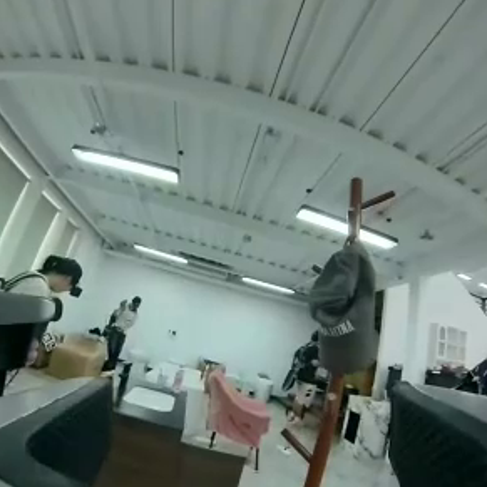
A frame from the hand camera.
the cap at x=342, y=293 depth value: 0.47 m.
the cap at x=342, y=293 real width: 0.12 m.
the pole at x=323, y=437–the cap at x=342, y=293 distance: 0.31 m.
